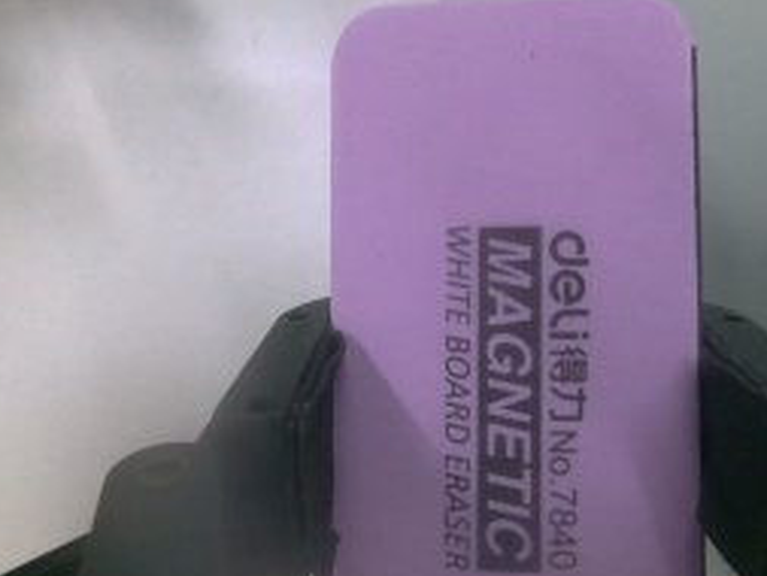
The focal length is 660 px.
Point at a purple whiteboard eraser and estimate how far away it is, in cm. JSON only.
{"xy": [516, 250], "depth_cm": 8.0}
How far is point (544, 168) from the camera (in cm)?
8.1
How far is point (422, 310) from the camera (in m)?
0.081
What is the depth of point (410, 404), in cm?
8.0
